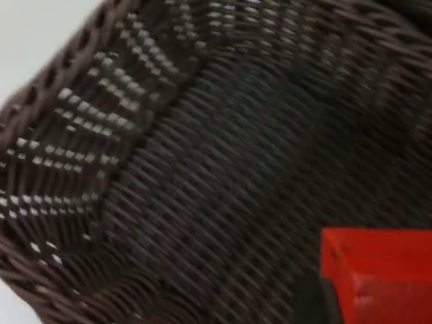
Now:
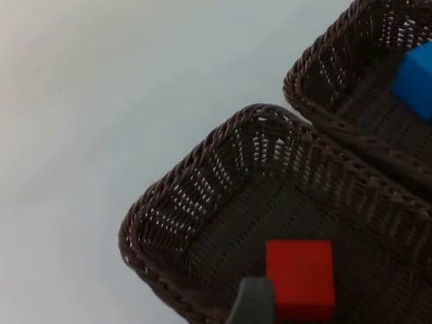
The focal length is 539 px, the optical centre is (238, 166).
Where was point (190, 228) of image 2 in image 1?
[107, 159]
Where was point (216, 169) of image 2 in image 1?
[139, 49]
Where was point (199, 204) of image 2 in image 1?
[117, 116]
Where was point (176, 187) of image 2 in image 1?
[65, 93]
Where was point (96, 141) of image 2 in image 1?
out of view
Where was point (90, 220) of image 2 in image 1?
out of view
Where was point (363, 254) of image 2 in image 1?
[403, 191]
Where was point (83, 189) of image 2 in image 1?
out of view
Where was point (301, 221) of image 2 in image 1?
[296, 136]
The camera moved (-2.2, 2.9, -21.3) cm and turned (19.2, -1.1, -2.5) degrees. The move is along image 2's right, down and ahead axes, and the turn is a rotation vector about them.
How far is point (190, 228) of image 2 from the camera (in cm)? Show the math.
Match in image 1: (107, 159)
Lens distortion: small
Without the rotation = (107, 159) rotated by (-19.2, 1.1, 2.5) degrees = (108, 339)
Disparity in y = 339 - 228 = 111 px
Pixels from centre = 339 - 166 = 173 px
Depth = (focal length * move down - pixels from centre * move ahead) / disparity = (539 * 2.9 - 173 * (-21.3)) / 111 = (1563.1 - (-3684.9)) / 111 = 5248 / 111 = 47.3 cm
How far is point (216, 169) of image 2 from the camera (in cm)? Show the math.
Match in image 1: (139, 49)
Lens distortion: small
Without the rotation = (139, 49) rotated by (-19.2, 1.1, 2.5) degrees = (152, 228)
Disparity in x = 152 - 216 = -64 px
Pixels from centre = 152 - 238 = -86 px
Depth = (focal length * move right - pixels from centre * move ahead) / disparity = (539 * (-2.2) - (-86) * (-21.3)) / (-64) = (-1185.8 - 1831.8) / (-64) = -3017.6 / (-64) = 47.1 cm
